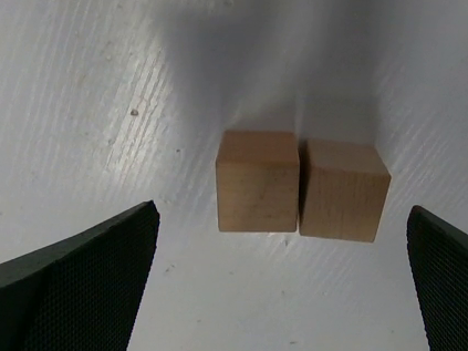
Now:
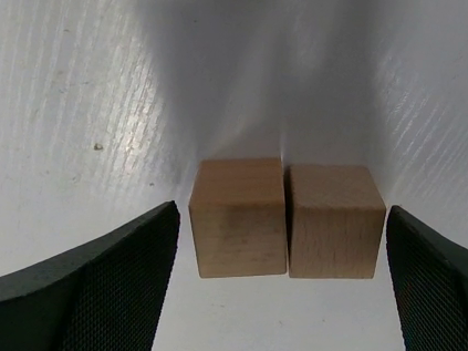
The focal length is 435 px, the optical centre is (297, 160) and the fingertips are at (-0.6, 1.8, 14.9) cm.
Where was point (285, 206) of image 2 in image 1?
[300, 168]
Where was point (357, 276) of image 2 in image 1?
[361, 239]
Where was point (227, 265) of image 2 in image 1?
[243, 219]
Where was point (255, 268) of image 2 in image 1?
[268, 225]
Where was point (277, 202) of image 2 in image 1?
[293, 163]
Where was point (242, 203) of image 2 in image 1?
[262, 162]
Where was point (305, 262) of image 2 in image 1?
[316, 221]
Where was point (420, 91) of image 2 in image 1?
[421, 79]
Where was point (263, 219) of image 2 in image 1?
[280, 178]
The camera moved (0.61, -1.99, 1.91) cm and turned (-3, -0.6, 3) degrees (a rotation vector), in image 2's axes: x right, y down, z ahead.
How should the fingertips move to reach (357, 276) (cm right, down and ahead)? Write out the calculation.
Match in image 1: (361, 239)
Lens distortion: small
Without the rotation = (361, 239) rotated by (3, 0.6, -3) degrees = (369, 212)
Disparity in y = 212 - 276 = -64 px
Pixels from centre = 212 - 160 = 52 px
Depth = (focal length * move down - pixels from centre * move ahead) / disparity = (435 * (-1.99) - 52 * 1.91) / (-64) = (-865.65 - 99.32) / (-64) = -964.97 / (-64) = 15.1 cm
Right of the camera = (x - centre x) * depth / focal length = (357 - 297) * 15.1 / 435 = 2.1 cm
Down from the camera = (y - centre y) * depth / focal length = (276 - 160) * 15.1 / 435 = 4.0 cm
From the fingertips = (right, down, depth) - fingertips = (2.1, 4.0, 15.1) - (-0.6, 1.8, 14.9) = (2.7, 2.2, 0.2) cm
Would the fingertips close on that exact spot? maybe
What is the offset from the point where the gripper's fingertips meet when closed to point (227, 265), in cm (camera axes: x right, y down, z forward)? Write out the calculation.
Match in image 1: (243, 219)
Lens distortion: small
Without the rotation = (243, 219) rotated by (3, 0.6, -3) degrees = (250, 199)
Disparity in y = 199 - 265 = -66 px
Pixels from centre = 199 - 160 = 39 px
Depth = (focal length * move down - pixels from centre * move ahead) / disparity = (435 * (-1.99) - 39 * 1.91) / (-66) = (-865.65 - 74.49) / (-66) = -940.14 / (-66) = 14.2 cm
Right of the camera = (x - centre x) * depth / focal length = (227 - 297) * 14.2 / 435 = -2.3 cm
Down from the camera = (y - centre y) * depth / focal length = (265 - 160) * 14.2 / 435 = 3.4 cm
From the fingertips = (right, down, depth) - fingertips = (-2.3, 3.4, 14.2) - (-0.6, 1.8, 14.9) = (-1.7, 1.6, -0.7) cm
Would the fingertips close on that exact spot? yes
